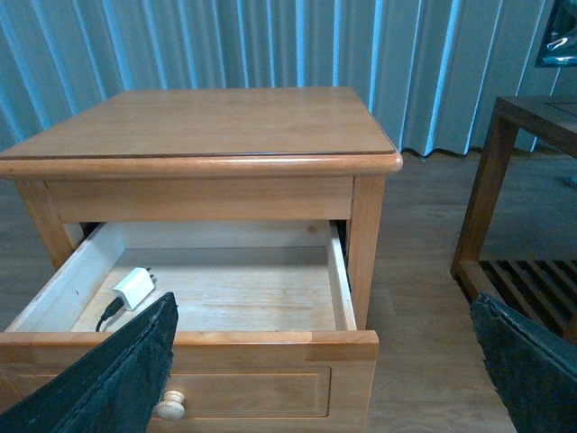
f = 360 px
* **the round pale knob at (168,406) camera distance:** 0.309 meters.
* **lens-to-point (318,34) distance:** 1.414 meters.
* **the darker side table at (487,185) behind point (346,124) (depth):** 0.302 meters.
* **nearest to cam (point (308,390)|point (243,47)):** Point (308,390).
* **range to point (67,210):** 0.448 meters.
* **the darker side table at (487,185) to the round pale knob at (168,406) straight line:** 0.774 meters.
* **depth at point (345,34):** 1.414 meters.
